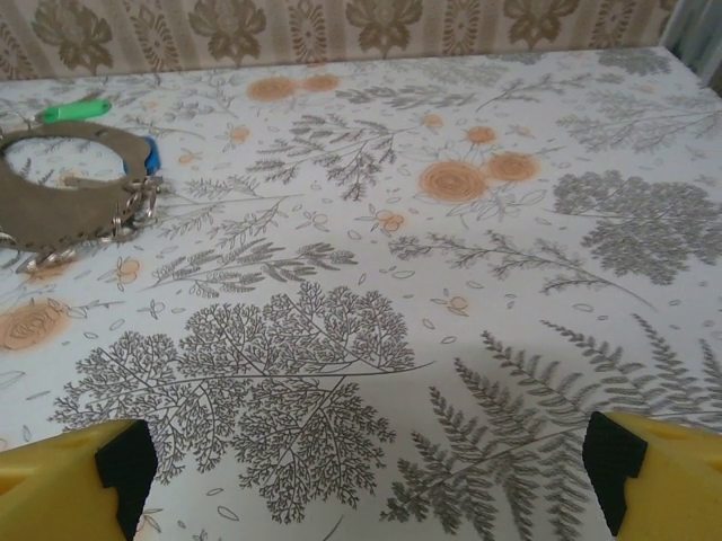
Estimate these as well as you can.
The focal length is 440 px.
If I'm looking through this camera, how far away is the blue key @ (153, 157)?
29.9 cm.
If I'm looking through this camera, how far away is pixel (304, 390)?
18.8 cm.
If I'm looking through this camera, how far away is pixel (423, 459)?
16.8 cm.
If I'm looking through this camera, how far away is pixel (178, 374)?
19.5 cm.
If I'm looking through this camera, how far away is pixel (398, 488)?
16.1 cm.
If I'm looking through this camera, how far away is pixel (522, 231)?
24.4 cm.
